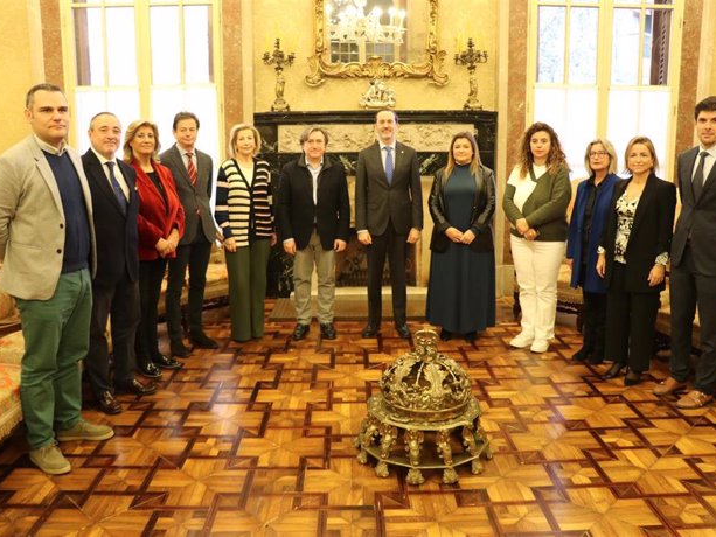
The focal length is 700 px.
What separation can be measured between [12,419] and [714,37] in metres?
6.27

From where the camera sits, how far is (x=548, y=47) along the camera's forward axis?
6.33m

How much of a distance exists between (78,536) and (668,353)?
12.3 feet

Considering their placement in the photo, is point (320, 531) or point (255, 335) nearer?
point (320, 531)

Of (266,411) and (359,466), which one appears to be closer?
(359,466)

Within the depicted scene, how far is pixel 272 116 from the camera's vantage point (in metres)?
6.06

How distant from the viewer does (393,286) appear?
16.4 feet

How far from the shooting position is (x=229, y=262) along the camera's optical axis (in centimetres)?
469

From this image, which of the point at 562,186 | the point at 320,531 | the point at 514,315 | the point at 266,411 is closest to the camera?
the point at 320,531

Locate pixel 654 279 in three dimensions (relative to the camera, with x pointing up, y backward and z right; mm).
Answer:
(-60, -3741, 1599)

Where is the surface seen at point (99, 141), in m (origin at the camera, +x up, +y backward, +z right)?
(0.59, -3.27, -1.20)

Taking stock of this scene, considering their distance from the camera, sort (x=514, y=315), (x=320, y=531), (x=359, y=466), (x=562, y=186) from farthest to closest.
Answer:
(x=514, y=315) → (x=562, y=186) → (x=359, y=466) → (x=320, y=531)

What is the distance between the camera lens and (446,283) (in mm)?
4768

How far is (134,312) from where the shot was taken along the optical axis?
12.1ft

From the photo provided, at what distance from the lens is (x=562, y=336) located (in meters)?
4.99

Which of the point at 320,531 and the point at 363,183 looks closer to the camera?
the point at 320,531

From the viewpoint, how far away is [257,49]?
621 centimetres

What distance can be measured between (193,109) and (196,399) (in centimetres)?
344

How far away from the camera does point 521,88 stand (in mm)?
6239

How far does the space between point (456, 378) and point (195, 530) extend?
47.2 inches

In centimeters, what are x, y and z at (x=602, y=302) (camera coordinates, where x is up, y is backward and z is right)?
(-21, -430, 151)

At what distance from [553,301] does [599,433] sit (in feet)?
4.68

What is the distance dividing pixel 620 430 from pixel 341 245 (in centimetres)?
220
